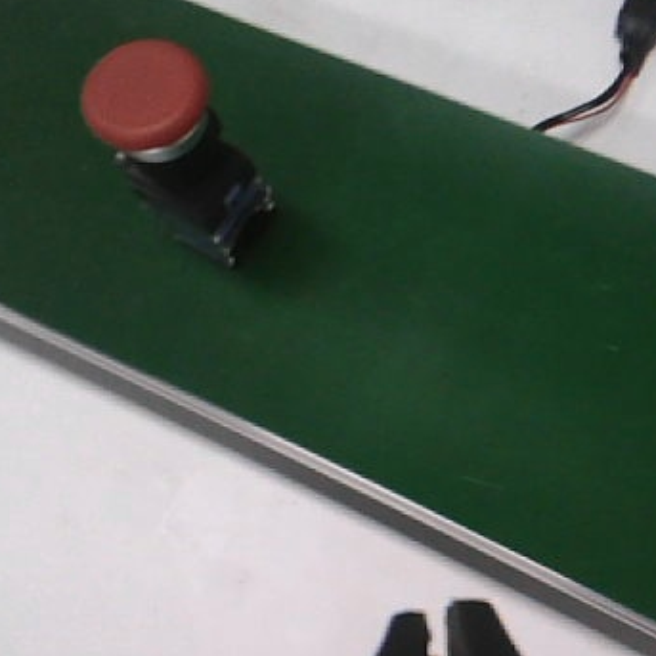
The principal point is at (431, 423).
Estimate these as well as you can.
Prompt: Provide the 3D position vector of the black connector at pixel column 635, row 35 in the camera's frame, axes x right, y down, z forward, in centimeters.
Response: (9.1, -17.4, 42.6)

